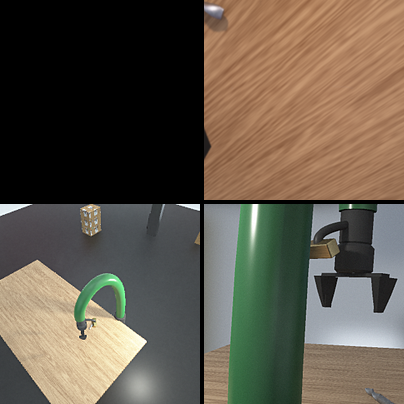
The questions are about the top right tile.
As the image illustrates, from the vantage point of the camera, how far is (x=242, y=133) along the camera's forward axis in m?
0.258

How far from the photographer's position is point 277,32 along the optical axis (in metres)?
0.196

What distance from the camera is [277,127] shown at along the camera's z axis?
253 mm

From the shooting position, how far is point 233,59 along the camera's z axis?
8.28 inches

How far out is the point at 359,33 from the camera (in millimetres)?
194

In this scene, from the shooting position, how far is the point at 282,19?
19.0cm

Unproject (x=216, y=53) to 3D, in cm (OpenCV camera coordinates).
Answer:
(-8.4, -4.4, 20.7)

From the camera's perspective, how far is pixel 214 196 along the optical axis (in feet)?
1.056

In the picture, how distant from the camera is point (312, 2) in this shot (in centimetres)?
18.2

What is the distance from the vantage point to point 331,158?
278 millimetres
